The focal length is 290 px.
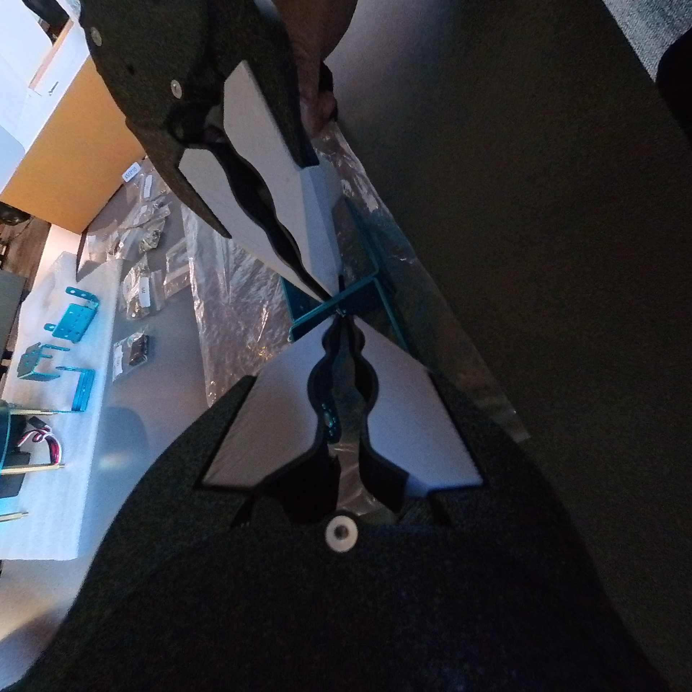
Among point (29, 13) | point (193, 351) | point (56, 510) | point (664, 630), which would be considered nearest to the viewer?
point (664, 630)

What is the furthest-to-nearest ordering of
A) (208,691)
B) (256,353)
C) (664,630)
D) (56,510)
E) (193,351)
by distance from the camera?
(56,510)
(193,351)
(256,353)
(664,630)
(208,691)

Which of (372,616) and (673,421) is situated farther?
(673,421)

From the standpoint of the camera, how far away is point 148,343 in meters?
0.27

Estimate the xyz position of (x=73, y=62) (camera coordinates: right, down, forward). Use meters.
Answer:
(-0.449, -0.468, 0.478)

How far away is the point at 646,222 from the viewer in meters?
0.12

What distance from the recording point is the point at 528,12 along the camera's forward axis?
0.17 m

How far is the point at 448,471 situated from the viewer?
66mm

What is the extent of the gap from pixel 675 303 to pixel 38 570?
19.17 inches

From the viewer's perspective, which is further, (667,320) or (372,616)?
(667,320)

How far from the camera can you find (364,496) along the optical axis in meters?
0.14

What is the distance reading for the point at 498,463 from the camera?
0.223 feet

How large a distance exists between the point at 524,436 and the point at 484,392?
0.88 inches

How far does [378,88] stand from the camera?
0.21 metres

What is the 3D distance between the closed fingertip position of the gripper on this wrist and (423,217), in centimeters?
7.5

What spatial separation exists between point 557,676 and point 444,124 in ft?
0.74

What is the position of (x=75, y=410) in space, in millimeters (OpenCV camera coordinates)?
(-270, 64, 290)

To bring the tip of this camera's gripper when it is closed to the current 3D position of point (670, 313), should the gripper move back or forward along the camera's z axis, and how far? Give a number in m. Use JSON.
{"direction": "back", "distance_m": 0.046}

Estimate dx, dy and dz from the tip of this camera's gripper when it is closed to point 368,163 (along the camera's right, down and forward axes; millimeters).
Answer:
(15, -109, 44)

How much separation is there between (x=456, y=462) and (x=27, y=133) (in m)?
0.73

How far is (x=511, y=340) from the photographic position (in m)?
0.13

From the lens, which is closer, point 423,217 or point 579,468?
point 579,468

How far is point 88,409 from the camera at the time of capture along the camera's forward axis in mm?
288

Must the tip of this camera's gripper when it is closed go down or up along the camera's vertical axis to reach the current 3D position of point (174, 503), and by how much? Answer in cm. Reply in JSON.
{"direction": "down", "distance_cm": 4.7}

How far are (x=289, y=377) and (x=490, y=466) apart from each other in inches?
2.39

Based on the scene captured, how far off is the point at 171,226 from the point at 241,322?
0.18 m

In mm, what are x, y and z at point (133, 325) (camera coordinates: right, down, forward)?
(-216, -21, 295)
